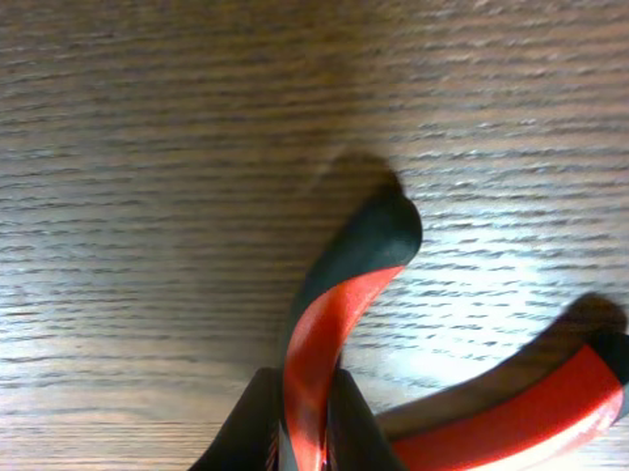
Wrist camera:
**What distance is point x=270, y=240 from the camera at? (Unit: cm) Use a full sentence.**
Point x=270, y=240 sits 8.4 centimeters from the camera.

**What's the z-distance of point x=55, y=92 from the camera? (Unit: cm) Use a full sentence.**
Point x=55, y=92 sits 7.1 centimeters from the camera.

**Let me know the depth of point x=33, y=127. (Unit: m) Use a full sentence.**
In camera coordinates, point x=33, y=127 has a depth of 0.074 meters.

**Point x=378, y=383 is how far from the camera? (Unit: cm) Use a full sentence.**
From the lens, point x=378, y=383 is about 10.1 centimeters away.

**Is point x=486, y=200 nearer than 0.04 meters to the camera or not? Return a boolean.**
False

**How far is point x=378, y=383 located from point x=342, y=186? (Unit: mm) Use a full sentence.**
Between point x=378, y=383 and point x=342, y=186, the distance is 51 millimeters.

